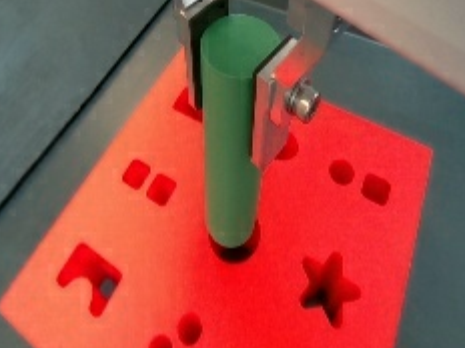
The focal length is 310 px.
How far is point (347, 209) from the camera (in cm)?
21.5
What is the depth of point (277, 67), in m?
0.109
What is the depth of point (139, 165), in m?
0.250
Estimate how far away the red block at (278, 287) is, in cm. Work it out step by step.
Physical size: about 23.1 cm
Edge pixels: (60, 217), (397, 326)
Size in pixels = sqrt((397 - 60)^2 + (326 - 217)^2) = 354 px
Depth = focal length * physical size / size in pixels = 310 * 23.1 / 354 = 20.2 cm
